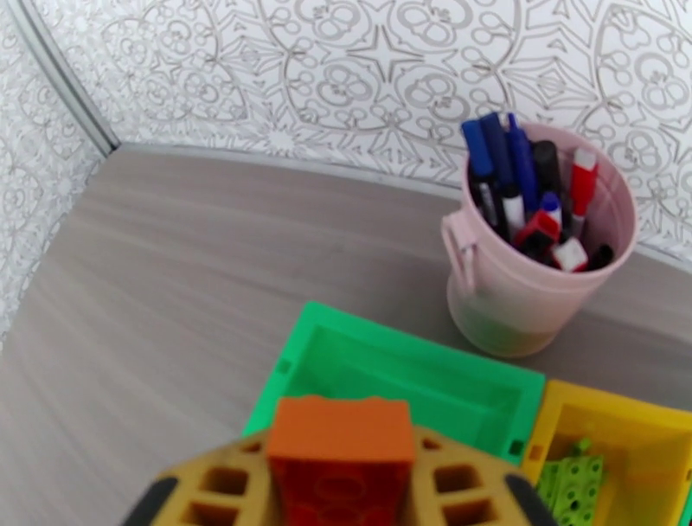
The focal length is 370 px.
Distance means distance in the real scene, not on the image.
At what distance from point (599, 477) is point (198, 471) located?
8.57 inches

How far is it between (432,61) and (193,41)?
0.716 feet

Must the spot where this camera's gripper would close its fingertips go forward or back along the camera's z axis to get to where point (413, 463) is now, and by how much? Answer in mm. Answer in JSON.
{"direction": "back", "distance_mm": 29}

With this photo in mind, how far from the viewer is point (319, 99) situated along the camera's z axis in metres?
0.29

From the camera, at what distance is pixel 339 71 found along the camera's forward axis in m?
0.25

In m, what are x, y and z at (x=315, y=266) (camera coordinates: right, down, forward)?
(-0.021, 0.000, 0.279)

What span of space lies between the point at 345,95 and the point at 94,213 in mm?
350

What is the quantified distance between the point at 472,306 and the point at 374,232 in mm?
117

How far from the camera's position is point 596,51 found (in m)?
0.14

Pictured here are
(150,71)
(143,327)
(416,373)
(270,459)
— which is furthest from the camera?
(150,71)

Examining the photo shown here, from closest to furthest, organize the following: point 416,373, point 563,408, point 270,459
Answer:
point 270,459, point 563,408, point 416,373

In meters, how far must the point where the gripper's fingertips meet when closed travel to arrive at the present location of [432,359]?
0.07

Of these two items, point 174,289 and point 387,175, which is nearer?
point 174,289

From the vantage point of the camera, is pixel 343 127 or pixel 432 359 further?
pixel 343 127

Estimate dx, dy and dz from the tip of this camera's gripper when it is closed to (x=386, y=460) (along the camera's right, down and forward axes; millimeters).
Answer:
(6, -12, -29)

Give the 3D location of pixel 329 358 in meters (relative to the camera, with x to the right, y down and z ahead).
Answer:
(-0.007, 0.050, 0.190)

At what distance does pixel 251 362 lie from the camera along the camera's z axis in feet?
0.82

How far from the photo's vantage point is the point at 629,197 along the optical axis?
12.9 cm

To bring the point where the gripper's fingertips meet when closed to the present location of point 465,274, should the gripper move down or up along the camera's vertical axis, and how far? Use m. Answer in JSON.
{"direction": "up", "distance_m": 0.045}

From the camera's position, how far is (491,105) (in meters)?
0.22

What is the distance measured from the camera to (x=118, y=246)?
33.8 centimetres

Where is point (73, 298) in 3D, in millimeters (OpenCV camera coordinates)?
(-303, 37, 317)

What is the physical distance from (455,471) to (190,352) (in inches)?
9.57

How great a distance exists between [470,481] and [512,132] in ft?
0.48

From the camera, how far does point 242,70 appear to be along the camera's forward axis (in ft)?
0.93

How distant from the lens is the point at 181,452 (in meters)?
0.22

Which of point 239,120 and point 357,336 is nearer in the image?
point 357,336
